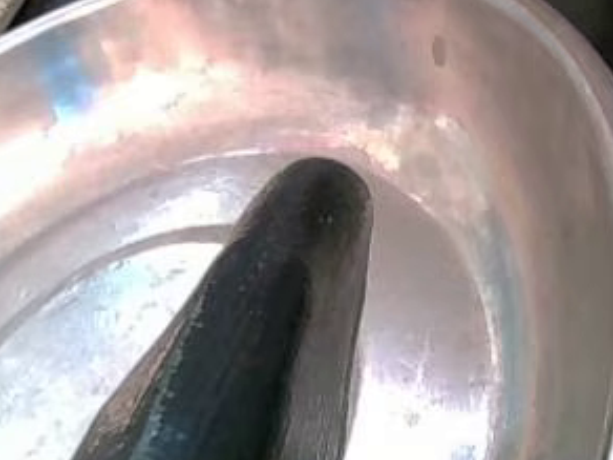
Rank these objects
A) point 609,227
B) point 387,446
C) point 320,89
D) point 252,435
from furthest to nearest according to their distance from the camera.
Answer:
point 320,89, point 387,446, point 609,227, point 252,435

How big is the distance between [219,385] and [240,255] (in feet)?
0.053

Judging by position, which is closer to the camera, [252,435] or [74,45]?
[252,435]

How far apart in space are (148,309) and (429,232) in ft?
0.189

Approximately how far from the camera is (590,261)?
0.337 ft

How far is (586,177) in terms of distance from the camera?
0.107 meters

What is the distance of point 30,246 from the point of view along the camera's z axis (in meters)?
0.204

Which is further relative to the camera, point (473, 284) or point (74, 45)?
point (74, 45)

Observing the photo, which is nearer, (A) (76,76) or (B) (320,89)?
(B) (320,89)

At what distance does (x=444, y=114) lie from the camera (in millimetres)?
154

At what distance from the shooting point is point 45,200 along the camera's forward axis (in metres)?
0.209

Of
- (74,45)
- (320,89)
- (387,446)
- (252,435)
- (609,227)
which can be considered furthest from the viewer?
(74,45)

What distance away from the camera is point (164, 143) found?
20.3 centimetres

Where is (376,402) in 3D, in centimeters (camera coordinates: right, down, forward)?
(1.1, 2.6, 12.9)

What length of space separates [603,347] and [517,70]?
0.055 meters

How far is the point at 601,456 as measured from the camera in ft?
0.246

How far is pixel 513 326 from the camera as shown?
0.404 feet

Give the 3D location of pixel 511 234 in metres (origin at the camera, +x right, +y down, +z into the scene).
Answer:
(0.033, 0.001, 0.132)

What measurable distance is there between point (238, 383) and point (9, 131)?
0.543 feet

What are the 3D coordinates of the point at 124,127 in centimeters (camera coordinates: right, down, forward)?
(-4.3, -2.5, 20.8)

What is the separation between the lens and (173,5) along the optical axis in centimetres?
19.7

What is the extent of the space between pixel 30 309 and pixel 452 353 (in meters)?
0.099

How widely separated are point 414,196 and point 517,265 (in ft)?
0.108
